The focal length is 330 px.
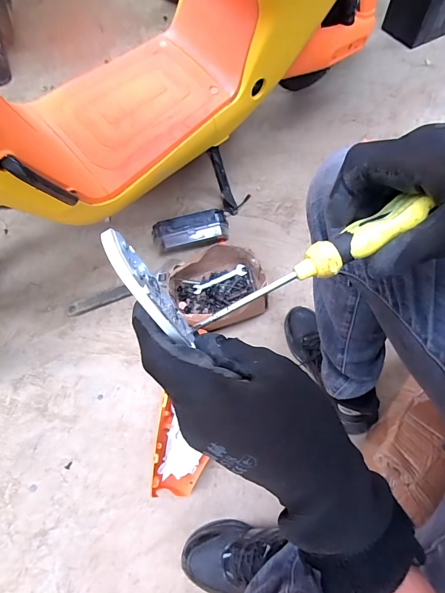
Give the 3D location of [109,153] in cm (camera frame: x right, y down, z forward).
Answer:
(-22.1, -27.9, 64.2)

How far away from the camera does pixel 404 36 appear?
1.220 metres

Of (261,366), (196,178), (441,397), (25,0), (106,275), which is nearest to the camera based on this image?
(261,366)

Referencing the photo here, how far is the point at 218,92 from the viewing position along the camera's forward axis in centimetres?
70.4

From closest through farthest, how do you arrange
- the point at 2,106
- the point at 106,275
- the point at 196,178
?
the point at 2,106 → the point at 106,275 → the point at 196,178

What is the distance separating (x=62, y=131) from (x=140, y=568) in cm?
81.0

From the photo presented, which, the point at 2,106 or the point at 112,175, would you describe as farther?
the point at 112,175

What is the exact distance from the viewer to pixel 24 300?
80.0 cm

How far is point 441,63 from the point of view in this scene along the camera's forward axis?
1101 millimetres

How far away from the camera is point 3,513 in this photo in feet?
1.993

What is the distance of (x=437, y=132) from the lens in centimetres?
20.0

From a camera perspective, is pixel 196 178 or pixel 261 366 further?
pixel 196 178

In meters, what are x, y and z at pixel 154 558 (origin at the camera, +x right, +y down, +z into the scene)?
(-0.118, 0.456, 0.573)

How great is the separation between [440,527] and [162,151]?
0.703 metres

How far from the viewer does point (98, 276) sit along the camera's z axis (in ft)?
2.714

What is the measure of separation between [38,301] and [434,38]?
153.0 cm

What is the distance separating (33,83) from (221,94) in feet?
3.002

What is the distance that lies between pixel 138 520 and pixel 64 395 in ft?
0.940

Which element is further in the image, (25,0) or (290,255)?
(25,0)

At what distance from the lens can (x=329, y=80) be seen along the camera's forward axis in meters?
1.113

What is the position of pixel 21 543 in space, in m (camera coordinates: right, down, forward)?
(-0.357, 0.440, 0.586)

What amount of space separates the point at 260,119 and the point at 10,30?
1030mm

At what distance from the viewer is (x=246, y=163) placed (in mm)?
963
